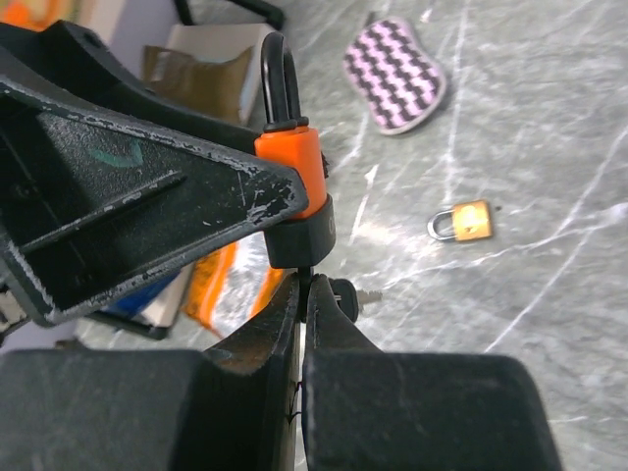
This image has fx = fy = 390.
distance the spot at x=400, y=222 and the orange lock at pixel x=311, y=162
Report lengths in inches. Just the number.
12.1
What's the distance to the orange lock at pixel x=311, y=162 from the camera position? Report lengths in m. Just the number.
0.125
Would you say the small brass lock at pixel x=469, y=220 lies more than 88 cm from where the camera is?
no
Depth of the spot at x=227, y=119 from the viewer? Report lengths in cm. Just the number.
51.8
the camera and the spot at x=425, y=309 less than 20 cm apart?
no
